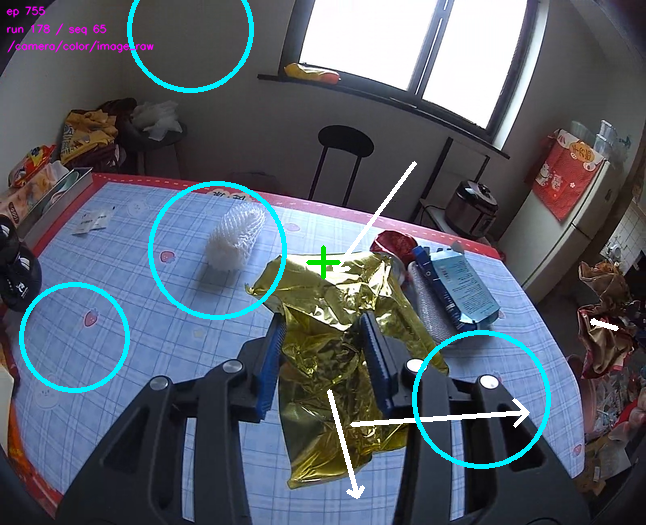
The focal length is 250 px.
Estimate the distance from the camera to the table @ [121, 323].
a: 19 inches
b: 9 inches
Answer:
b
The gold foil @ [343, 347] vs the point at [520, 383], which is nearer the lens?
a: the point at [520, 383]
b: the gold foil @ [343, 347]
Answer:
b
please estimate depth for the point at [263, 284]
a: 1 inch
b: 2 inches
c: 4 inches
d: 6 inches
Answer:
d
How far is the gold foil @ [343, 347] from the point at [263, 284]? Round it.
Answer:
2 inches
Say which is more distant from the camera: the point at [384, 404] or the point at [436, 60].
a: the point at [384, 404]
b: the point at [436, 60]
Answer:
b
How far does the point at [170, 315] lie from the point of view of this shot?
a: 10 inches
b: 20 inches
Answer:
a
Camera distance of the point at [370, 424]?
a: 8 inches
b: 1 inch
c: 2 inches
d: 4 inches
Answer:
d
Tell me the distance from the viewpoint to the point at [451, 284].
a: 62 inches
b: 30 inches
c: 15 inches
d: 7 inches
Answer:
c
